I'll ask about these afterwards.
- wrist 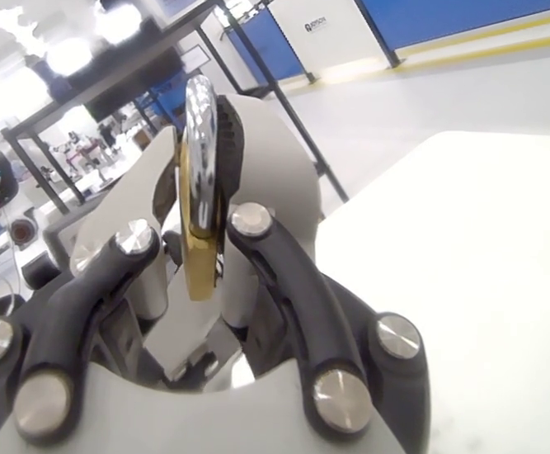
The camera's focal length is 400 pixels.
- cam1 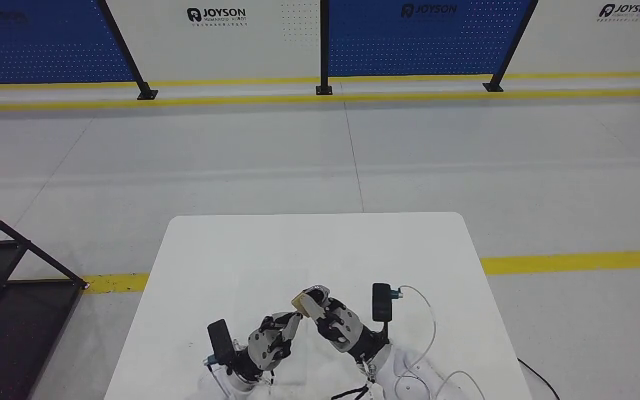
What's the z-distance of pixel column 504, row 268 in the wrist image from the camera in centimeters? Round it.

43 centimeters

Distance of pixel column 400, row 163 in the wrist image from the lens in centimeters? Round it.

69 centimeters

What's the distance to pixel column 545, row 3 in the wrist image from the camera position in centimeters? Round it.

214 centimeters

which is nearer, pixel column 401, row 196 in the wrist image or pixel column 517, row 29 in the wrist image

pixel column 401, row 196 in the wrist image

